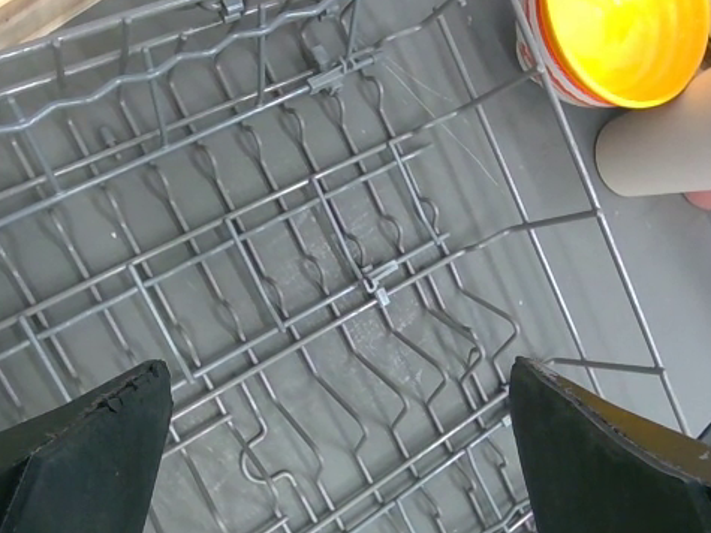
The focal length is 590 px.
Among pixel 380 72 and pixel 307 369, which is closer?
pixel 307 369

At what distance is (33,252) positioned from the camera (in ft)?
0.962

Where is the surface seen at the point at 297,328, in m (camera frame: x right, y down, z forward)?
(-0.035, 0.037, 0.346)

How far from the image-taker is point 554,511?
0.115m

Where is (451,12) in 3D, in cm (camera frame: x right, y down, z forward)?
(6.5, -17.2, 40.7)

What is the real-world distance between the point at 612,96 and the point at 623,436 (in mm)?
315

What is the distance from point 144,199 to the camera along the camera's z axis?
1.044 feet

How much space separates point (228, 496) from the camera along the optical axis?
0.322 metres

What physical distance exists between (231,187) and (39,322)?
0.126 m

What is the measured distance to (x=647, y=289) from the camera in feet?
1.517

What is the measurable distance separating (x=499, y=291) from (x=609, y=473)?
321 millimetres

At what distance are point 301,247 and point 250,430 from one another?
111 millimetres

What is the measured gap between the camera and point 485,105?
41.3cm

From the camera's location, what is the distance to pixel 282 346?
1.121 ft

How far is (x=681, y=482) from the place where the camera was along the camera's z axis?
0.239 ft

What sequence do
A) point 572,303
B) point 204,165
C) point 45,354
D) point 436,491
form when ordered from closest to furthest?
point 45,354 < point 204,165 < point 436,491 < point 572,303

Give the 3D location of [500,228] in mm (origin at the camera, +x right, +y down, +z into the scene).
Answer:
(100, -26, 411)

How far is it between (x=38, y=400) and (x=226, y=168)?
16.0cm

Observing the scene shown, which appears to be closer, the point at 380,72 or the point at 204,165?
the point at 204,165

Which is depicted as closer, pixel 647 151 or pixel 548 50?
pixel 548 50

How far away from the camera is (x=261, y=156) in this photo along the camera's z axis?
344 millimetres

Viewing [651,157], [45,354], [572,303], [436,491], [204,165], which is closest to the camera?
[45,354]

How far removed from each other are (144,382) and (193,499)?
21.7cm
